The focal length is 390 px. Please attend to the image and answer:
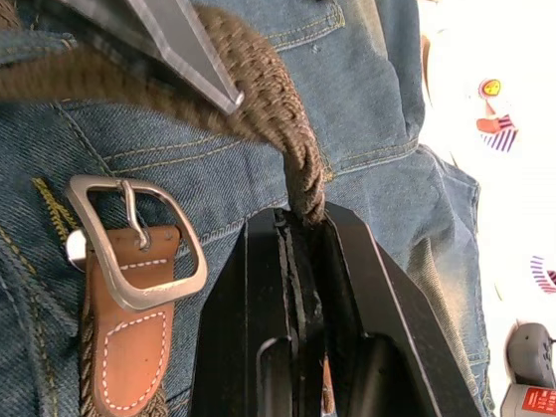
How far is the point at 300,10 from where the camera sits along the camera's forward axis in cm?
24.8

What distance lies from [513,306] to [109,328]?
585 mm

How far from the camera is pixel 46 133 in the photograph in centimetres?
11.7

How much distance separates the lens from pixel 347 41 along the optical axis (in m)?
0.276

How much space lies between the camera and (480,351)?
1.355ft

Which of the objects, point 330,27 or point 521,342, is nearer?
point 330,27

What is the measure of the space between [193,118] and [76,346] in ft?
0.269

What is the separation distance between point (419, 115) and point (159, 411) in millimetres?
283

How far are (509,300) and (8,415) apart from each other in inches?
21.91

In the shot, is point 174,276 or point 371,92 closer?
point 174,276

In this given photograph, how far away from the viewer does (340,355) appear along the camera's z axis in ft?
0.209

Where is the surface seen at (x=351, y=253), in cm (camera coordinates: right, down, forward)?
(1.3, 0.8, 7.0)

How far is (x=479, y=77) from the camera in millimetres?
436

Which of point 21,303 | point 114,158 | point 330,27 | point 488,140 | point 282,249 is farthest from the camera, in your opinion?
point 488,140

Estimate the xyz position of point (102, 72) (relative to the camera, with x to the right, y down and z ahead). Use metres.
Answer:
(-0.033, -0.025, 0.071)

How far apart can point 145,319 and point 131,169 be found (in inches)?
2.13

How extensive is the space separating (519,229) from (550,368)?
17.8cm

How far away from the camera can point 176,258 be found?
149mm

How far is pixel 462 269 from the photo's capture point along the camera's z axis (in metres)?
0.405

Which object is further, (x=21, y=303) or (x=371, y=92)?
(x=371, y=92)

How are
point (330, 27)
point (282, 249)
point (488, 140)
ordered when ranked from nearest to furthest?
point (282, 249) < point (330, 27) < point (488, 140)

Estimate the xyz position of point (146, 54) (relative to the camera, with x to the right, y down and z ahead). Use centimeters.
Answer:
(-2.1, -2.5, 6.1)

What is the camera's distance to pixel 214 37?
69 millimetres
